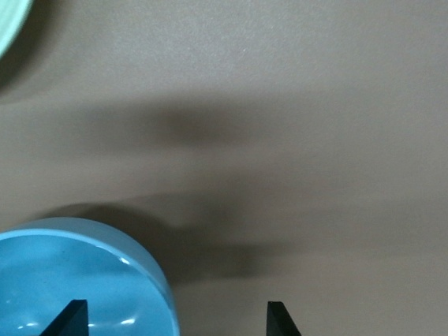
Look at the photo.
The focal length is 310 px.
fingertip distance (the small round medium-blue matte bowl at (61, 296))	0.097 meters
